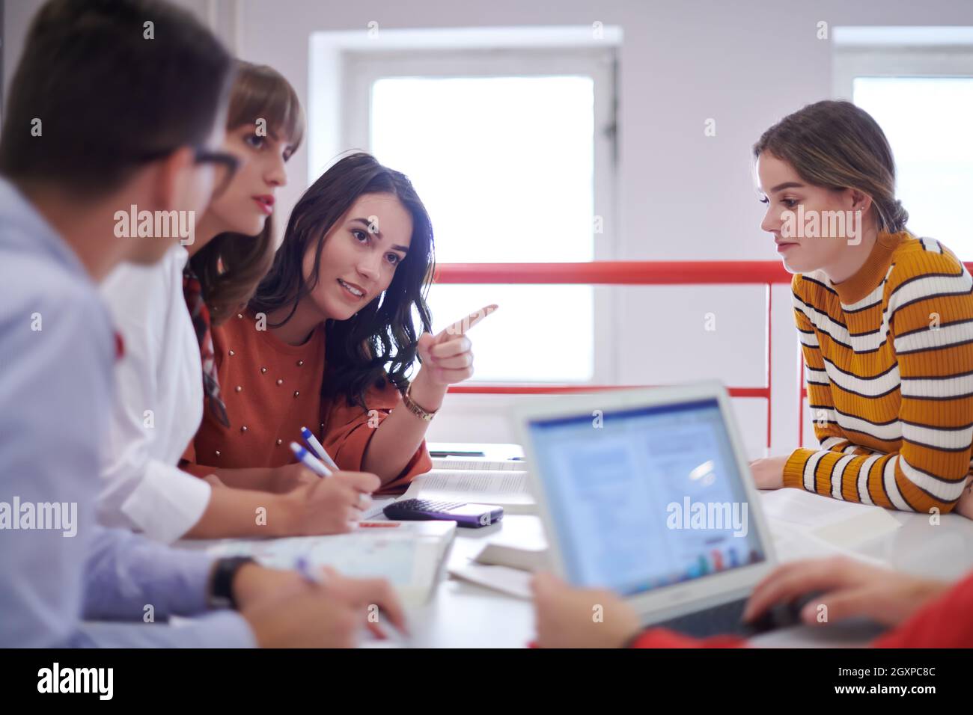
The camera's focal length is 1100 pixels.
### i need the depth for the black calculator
around 1.70 m

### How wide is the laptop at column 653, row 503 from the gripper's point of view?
around 0.35 m

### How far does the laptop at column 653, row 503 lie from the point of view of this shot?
around 1.20 m

